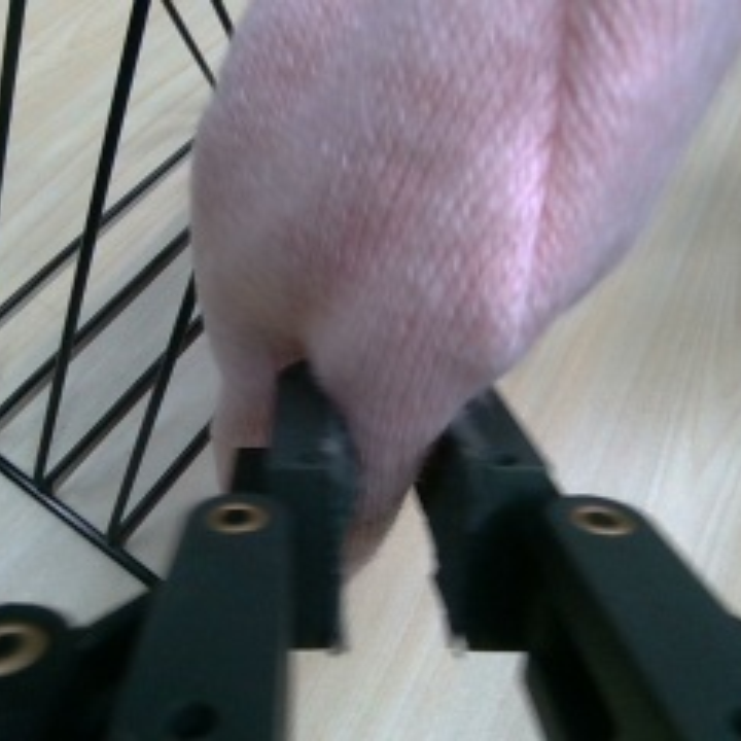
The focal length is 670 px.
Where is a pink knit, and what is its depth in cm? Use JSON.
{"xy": [443, 137], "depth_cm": 7.7}
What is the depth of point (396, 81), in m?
0.08
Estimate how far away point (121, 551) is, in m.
0.23
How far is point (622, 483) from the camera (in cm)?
26.5
